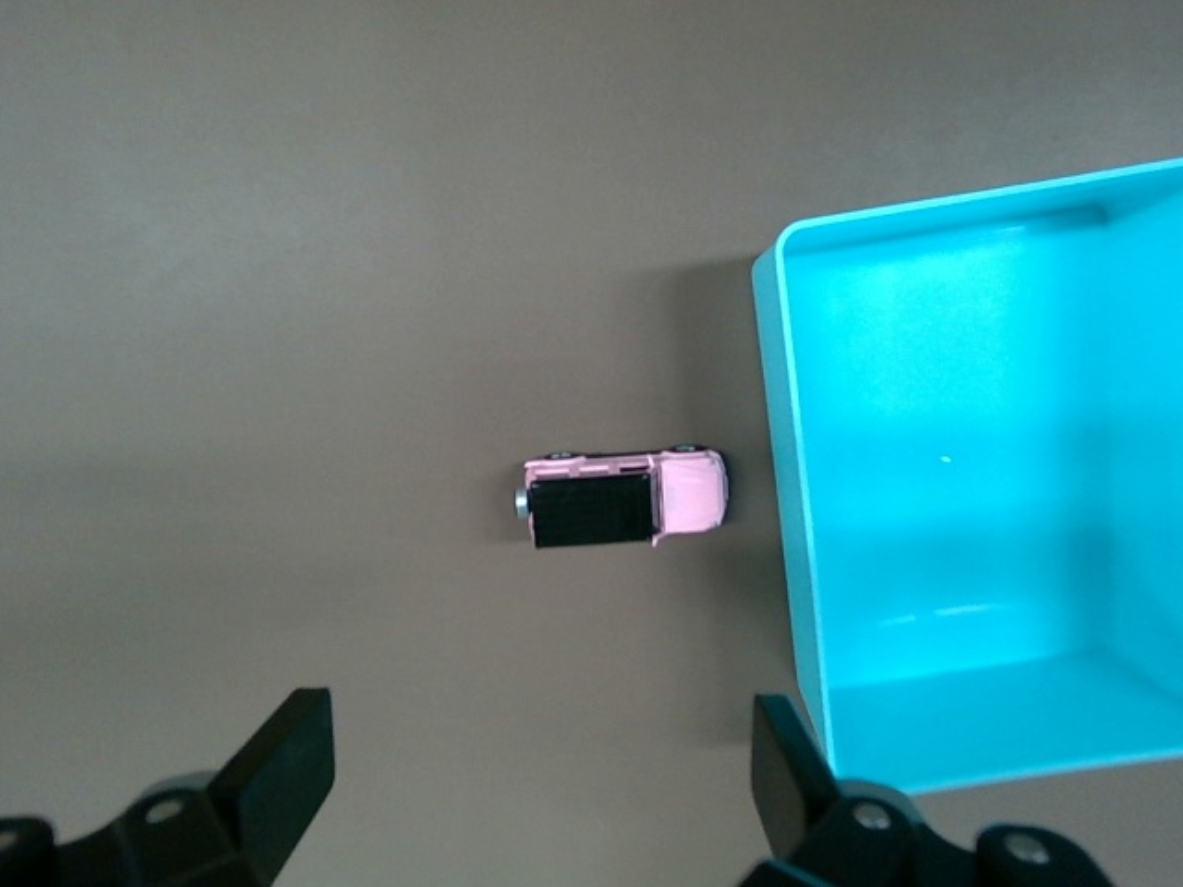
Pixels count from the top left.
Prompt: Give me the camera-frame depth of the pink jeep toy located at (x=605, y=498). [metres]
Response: 0.42 m

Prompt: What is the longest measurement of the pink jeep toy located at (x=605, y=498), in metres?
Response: 0.13 m

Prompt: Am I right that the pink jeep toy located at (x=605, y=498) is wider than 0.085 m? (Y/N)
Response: N

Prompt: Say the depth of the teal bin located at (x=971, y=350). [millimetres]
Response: 453 mm

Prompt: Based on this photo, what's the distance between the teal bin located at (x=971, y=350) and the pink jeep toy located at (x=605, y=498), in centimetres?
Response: 25 cm

